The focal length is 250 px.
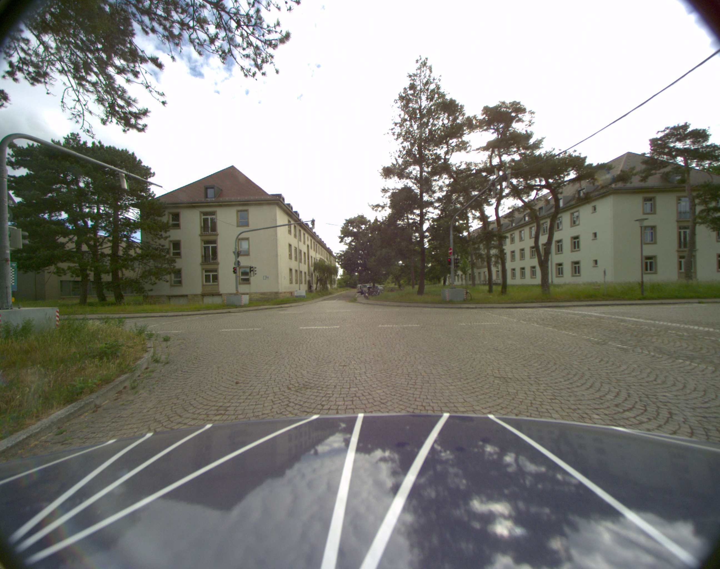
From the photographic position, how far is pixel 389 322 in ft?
35.4

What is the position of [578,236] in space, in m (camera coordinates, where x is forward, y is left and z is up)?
(35.07, -30.11, 7.10)

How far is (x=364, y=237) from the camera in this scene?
3809cm

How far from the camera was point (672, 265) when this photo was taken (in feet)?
98.2

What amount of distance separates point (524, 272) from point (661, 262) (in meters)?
18.0

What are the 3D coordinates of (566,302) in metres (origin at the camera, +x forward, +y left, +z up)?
(16.96, -13.76, -1.01)

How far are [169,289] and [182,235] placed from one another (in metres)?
6.72

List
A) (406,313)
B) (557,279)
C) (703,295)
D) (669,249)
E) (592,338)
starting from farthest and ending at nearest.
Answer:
(557,279)
(669,249)
(703,295)
(406,313)
(592,338)

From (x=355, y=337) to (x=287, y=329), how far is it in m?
3.39

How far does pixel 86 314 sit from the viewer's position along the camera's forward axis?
17.6 m

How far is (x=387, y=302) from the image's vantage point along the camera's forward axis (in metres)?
22.4

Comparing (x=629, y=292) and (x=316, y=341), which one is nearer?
(x=316, y=341)

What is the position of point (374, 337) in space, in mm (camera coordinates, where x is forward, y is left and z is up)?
(8031, -399, -1581)

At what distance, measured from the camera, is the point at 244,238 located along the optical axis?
1202 inches

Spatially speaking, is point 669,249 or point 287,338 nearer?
point 287,338

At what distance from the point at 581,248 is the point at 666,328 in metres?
33.3

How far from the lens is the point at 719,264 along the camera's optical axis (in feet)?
98.6

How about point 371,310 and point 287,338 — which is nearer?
point 287,338

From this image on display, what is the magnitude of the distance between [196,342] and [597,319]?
50.3 feet

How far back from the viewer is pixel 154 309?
18270mm

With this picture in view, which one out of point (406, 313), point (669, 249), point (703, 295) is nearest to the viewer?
point (406, 313)

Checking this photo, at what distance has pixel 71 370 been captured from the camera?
15.8 ft

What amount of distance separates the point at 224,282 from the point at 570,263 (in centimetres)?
4712
